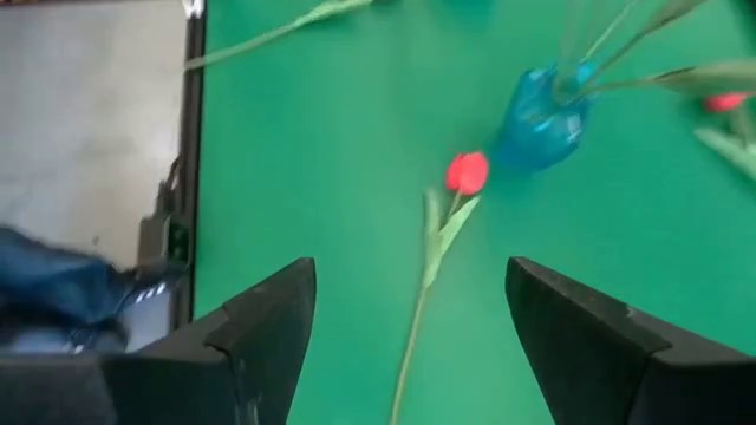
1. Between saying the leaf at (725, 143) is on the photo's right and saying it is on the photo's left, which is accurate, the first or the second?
the first
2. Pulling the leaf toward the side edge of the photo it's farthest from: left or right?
left
